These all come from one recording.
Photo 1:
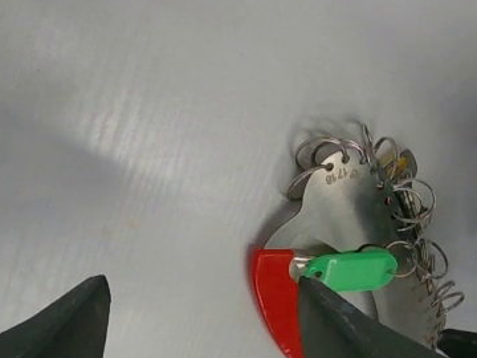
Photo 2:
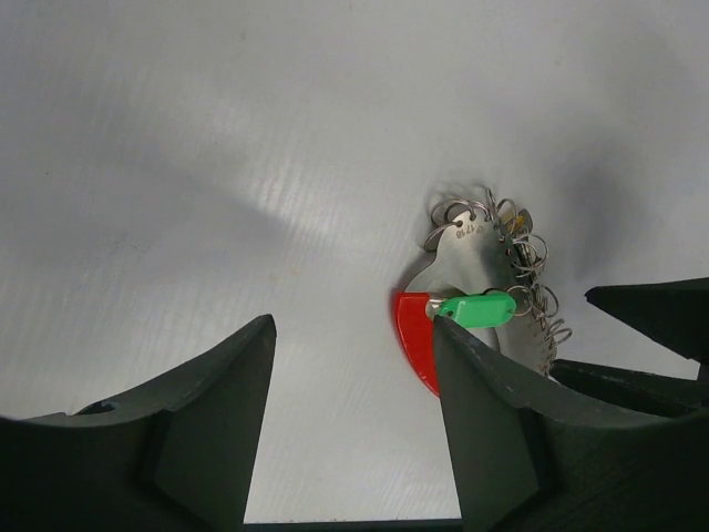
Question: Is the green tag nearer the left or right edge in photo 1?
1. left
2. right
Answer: 2. right

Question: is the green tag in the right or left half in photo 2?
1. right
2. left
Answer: 1. right

